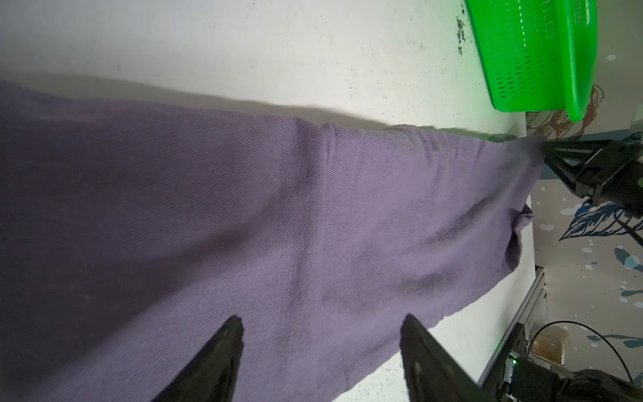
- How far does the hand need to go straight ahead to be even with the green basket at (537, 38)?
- The gripper's remaining advance to be level with the green basket at (537, 38) is 27.9 cm.
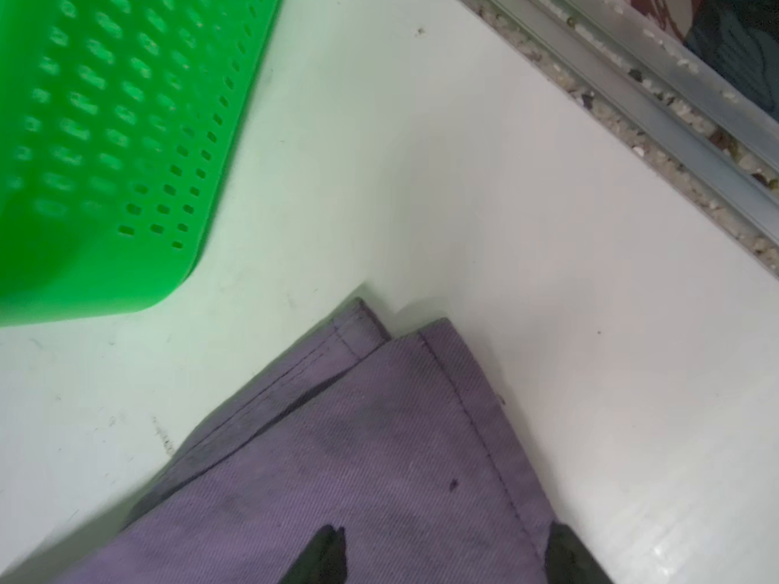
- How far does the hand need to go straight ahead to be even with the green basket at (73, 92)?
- The gripper's remaining advance to be level with the green basket at (73, 92) is 5.7 cm.
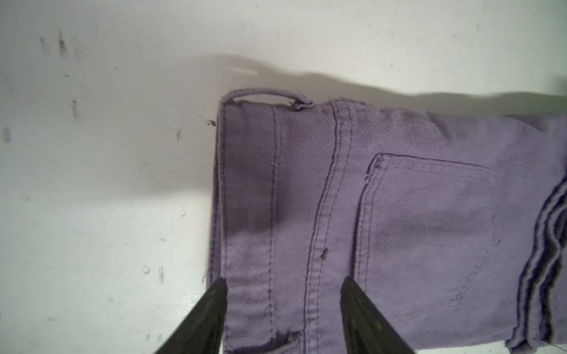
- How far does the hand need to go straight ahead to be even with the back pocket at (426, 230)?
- The gripper's remaining advance to be level with the back pocket at (426, 230) is 4.8 cm.
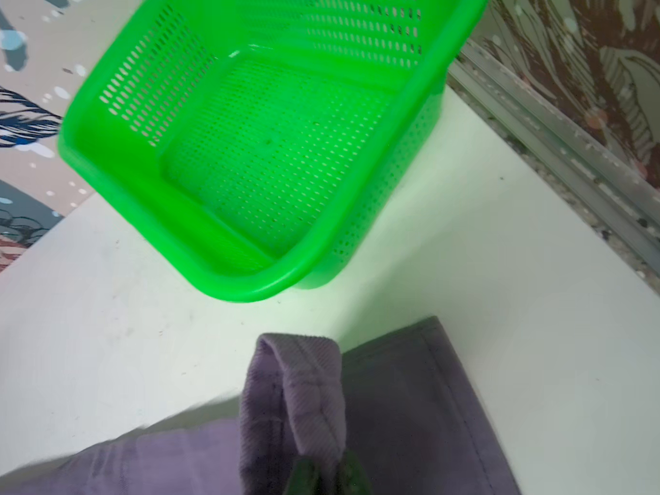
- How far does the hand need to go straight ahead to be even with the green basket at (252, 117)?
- The gripper's remaining advance to be level with the green basket at (252, 117) is 34.6 cm.
